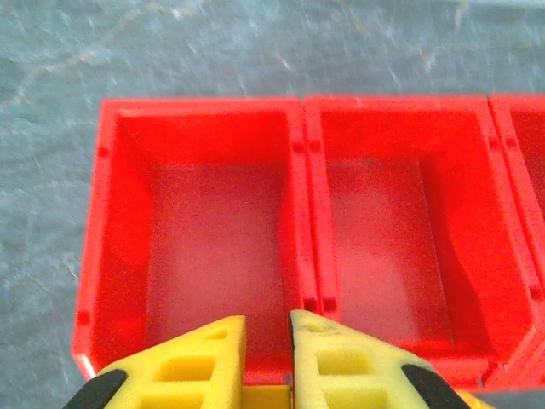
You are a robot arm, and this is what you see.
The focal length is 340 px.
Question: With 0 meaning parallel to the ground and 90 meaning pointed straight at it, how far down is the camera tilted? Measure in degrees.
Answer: 72

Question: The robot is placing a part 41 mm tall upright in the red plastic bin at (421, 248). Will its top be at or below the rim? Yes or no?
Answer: Yes.

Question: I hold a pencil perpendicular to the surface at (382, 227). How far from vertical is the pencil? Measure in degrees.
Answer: 1

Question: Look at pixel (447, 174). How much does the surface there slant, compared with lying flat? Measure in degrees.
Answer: 89

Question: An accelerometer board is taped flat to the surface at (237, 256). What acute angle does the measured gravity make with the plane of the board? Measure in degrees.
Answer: 90

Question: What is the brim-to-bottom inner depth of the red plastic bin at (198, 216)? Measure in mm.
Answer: 76

